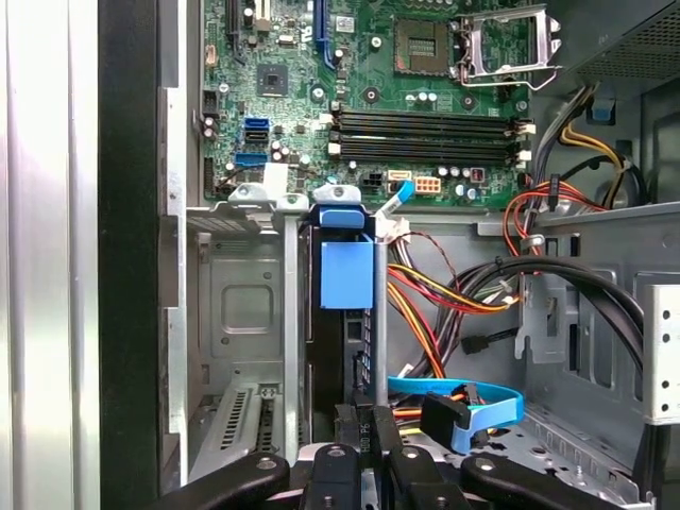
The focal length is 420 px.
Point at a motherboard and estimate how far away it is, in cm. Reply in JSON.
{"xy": [338, 90], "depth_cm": 31.0}
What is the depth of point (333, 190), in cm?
16.5
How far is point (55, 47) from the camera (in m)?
0.30
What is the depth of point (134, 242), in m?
0.14
